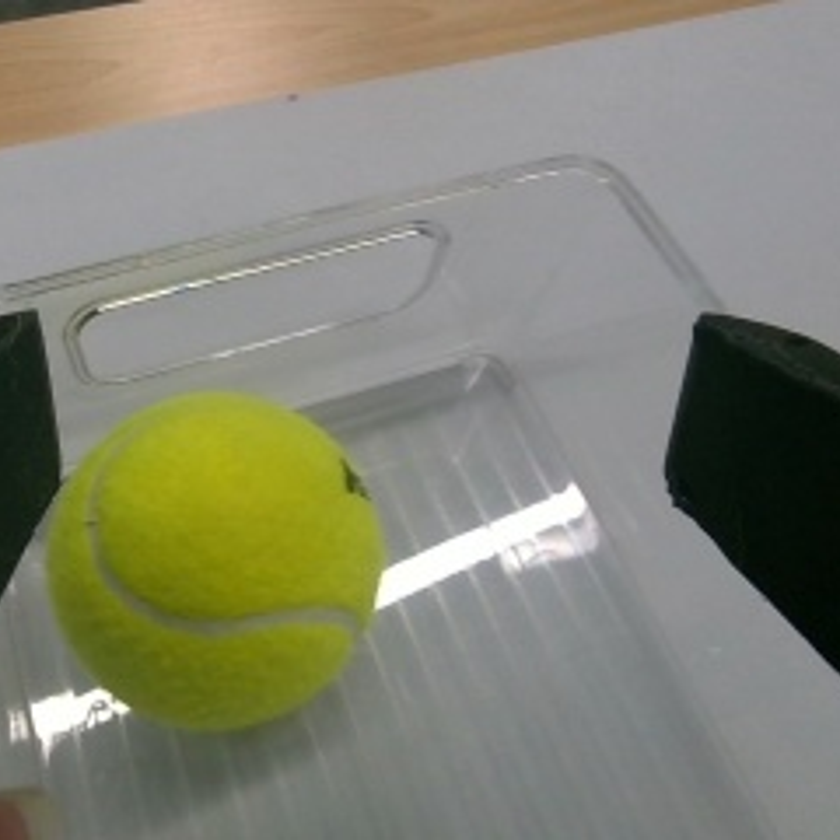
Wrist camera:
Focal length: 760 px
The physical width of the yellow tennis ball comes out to 5.9 cm.
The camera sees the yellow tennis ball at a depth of 12.7 cm.
